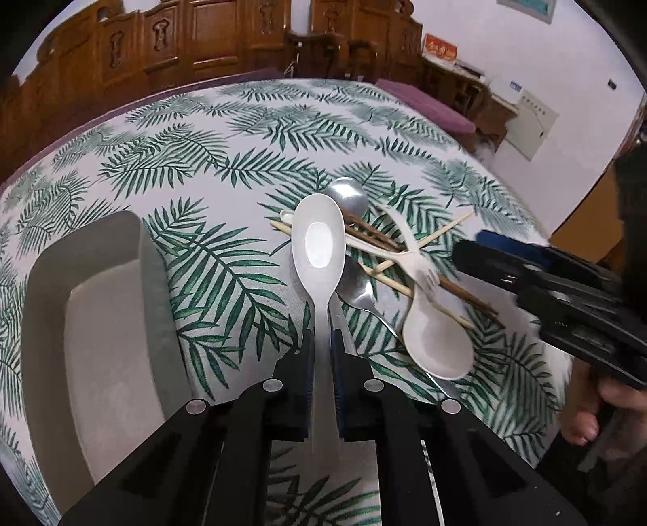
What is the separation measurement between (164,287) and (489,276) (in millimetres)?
205

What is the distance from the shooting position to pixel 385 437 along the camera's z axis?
56 mm

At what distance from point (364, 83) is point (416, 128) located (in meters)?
0.296

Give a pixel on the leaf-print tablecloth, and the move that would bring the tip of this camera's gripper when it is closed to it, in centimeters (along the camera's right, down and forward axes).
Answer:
(243, 134), offset (-10.9, -22.7, 15.7)

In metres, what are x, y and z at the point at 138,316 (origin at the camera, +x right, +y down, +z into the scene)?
(-0.135, 0.030, 0.143)

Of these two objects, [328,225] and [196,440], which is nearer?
[196,440]

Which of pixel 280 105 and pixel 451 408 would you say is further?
pixel 280 105

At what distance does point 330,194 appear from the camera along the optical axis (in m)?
0.209

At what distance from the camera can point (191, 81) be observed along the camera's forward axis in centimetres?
72.0

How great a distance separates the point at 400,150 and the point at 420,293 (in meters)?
0.249

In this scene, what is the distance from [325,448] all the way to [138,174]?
0.338m

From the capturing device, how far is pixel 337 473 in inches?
4.58

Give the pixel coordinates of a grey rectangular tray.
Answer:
[101,324]

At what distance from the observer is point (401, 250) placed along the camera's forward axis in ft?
0.663

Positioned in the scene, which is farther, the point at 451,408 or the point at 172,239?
the point at 172,239

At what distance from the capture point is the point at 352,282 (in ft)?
0.592

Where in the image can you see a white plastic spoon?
(319, 247)

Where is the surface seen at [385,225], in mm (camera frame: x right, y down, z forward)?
(59, -47, 229)

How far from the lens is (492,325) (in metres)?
0.189

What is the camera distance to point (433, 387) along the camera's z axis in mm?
154
